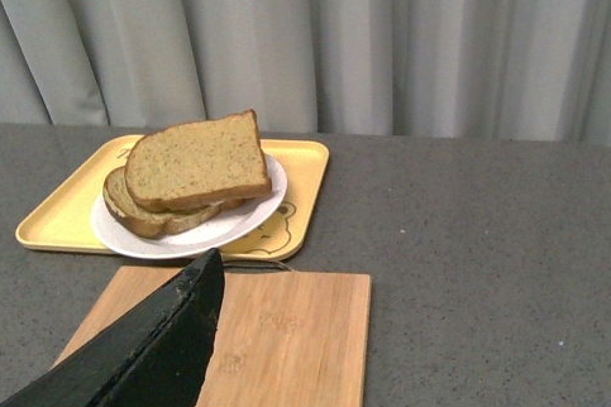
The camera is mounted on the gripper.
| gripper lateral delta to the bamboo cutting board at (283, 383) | 3.1 inches left |
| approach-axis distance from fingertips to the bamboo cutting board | 6.2 inches |
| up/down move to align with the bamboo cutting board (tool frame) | 10.4 inches down |
